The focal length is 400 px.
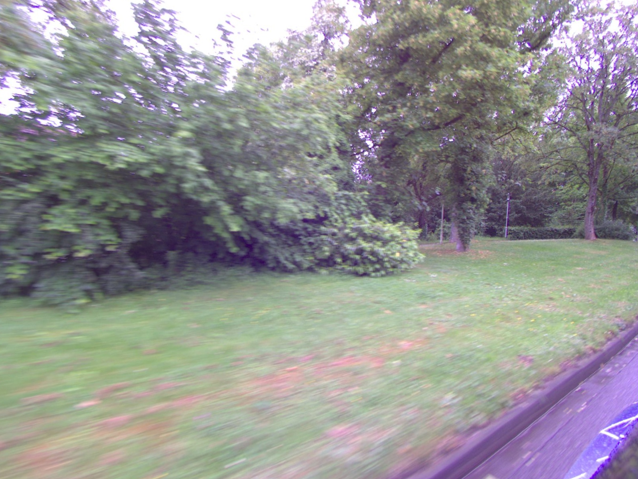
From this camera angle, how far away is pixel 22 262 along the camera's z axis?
6.06 metres

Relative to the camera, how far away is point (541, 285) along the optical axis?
9476 millimetres

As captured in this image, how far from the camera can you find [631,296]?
8.57 m

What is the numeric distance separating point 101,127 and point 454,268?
9753 mm

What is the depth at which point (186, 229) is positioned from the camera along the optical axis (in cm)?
910

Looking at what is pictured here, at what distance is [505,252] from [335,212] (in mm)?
10134

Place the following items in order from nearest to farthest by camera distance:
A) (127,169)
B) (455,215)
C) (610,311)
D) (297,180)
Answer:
(127,169)
(610,311)
(297,180)
(455,215)

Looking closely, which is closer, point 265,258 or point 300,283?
point 300,283

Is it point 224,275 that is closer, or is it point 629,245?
point 224,275

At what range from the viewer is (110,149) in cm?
561

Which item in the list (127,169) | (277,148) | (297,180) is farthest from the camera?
(297,180)

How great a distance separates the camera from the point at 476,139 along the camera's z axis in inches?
656

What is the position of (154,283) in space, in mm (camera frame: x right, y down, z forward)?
(-3170, 805, 7487)

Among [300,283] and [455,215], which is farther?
[455,215]

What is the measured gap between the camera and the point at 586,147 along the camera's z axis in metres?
31.1

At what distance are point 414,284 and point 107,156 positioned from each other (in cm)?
664

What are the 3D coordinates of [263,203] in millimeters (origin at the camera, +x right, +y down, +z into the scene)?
(-972, -610, 6926)

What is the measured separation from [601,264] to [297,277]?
1195cm

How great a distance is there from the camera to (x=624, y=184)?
31359 mm

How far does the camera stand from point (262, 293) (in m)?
7.52

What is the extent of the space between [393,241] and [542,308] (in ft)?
12.9

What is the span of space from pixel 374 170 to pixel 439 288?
6.38m

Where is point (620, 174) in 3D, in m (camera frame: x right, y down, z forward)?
(21.63, -4.53, 30.09)
